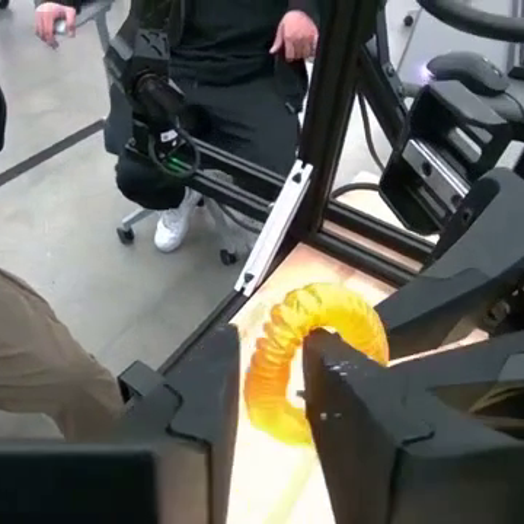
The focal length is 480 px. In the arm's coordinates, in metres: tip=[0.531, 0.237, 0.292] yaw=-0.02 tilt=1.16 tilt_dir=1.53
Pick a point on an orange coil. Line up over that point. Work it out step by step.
Orange coil: pixel (322, 304)
Going straight down, the gripper lands at: (271, 354)
Gap right in the picture ≈ 0.012 m
Gap up in the picture ≈ 0.009 m
Picture right, in the arm's axes = (cos(yaw), sin(yaw)) = (cos(-0.02), sin(-0.02)) = (1.000, -0.020)
Picture up, in the arm's axes = (-sin(yaw), cos(yaw)) = (0.020, 1.000)
Move = gap right * picture right + gap up * picture up = 0.012 * (1.000, -0.020) + 0.009 * (0.020, 1.000) = (0.012, 0.009) m
New position = tip + move = (0.531, 0.237) + (0.012, 0.009) = (0.543, 0.246) m
Distance to move = sqrt(0.012^2 + 0.009^2) = 0.015 m
Already lined up (within 0.02 m)? 0.015 < 0.02, so yes
